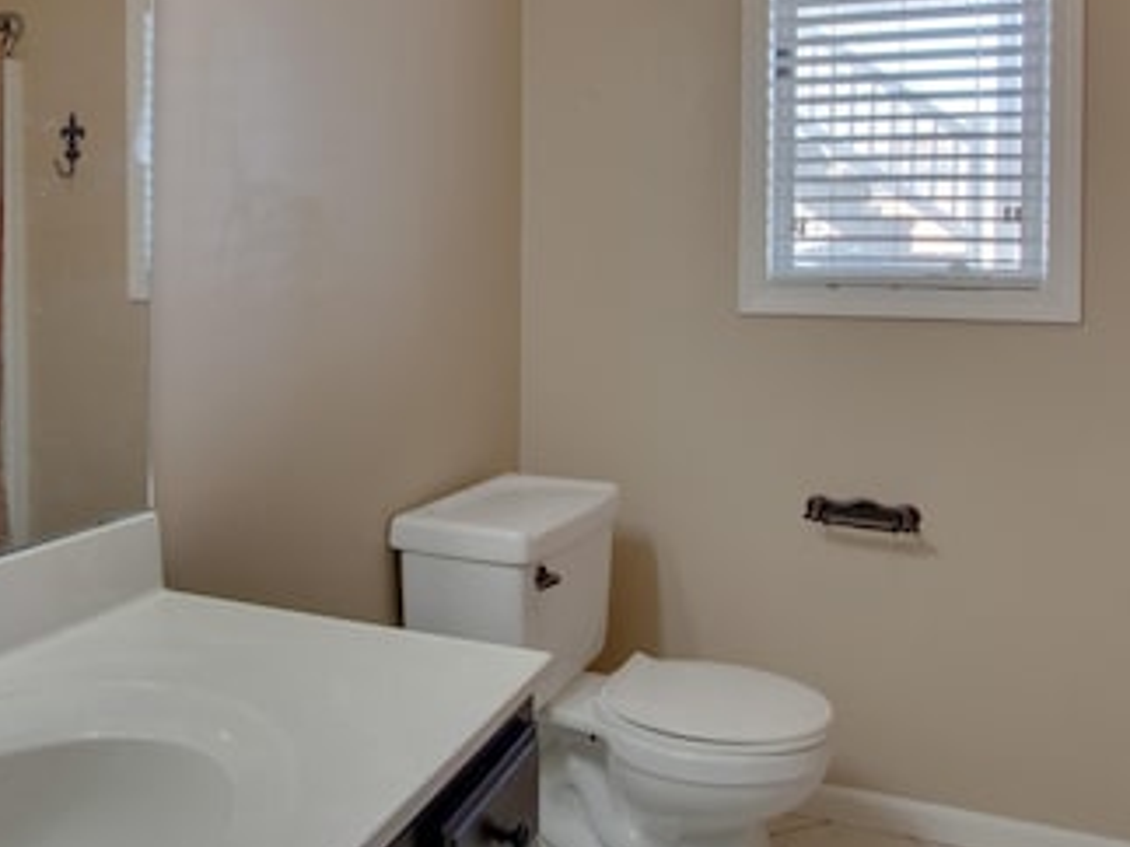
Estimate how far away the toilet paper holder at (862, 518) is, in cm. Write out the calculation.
Edges: (803, 508), (922, 522)
True size ≈ 25.4 cm
Size in pixels = √((922 - 803)² + (522 - 508)²) = 120 px
Focal length ≈ 1060 px
Depth = focal length · true size / size in pixels = 1060 · 25.4 / 120 = 224.4 cm
